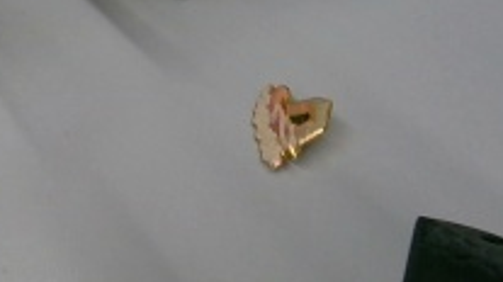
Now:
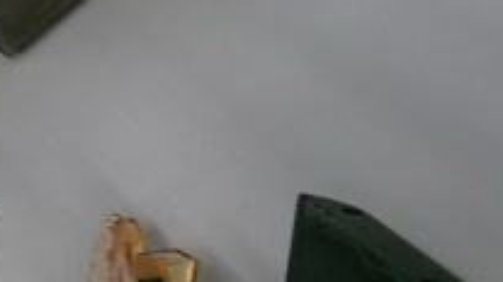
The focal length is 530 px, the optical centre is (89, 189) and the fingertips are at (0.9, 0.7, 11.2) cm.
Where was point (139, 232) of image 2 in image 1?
[290, 93]
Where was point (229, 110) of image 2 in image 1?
[341, 35]
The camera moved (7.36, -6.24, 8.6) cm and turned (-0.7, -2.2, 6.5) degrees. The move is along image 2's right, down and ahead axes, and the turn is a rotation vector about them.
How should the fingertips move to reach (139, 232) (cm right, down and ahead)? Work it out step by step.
Same point in image 1: (290, 93)
Lens distortion: small
Corrected for the turn = (290, 93) rotated by (0.7, 2.2, -6.5) degrees = (301, 61)
Parallax in y = 61 - 232 = -171 px
Pixels from centre = 61 - 189 = -128 px
Depth = (focal length * move down - pixels from centre * move ahead) / parallax = (530 * (-6.24) - (-128) * 8.6) / (-171) = (-3307.2 - (-1100.8)) / (-171) = -2206.4 / (-171) = 12.9 cm
Right of the camera = (x - centre x) * depth / focal length = (139 - 89) * 12.9 / 530 = 1.2 cm
Down from the camera = (y - centre y) * depth / focal length = (232 - 189) * 12.9 / 530 = 1.0 cm
Offset = (right, down, depth) - fingertips = (1.2, 1.0, 12.9) - (0.9, 0.7, 11.2) = (0.3, 0.3, 1.7) cm
Would the fingertips close on that exact spot? maybe
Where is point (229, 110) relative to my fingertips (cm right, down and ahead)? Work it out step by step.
Same point in image 1: (341, 35)
Lens distortion: small
Corrected for the turn = (341, 35) rotated by (0.7, 2.2, -6.5) degrees = (347, -4)
Parallax in x = 347 - 229 = 118 px
Pixels from centre = 347 - 89 = 258 px
Depth = (focal length * move right - pixels from centre * move ahead) / parallax = (530 * 7.36 - 258 * 8.6) / 118 = (3900.8 - 2218.8) / 118 = 1682 / 118 = 14.3 cm
Right of the camera = (x - centre x) * depth / focal length = (229 - 89) * 14.3 / 530 = 3.8 cm
Down from the camera = (y - centre y) * depth / focal length = (110 - 189) * 14.3 / 530 = -2.1 cm
Offset = (right, down, depth) - fingertips = (3.8, -2.1, 14.3) - (0.9, 0.7, 11.2) = (2.9, -2.8, 3.1) cm
Would the fingertips close on that exact spot? no
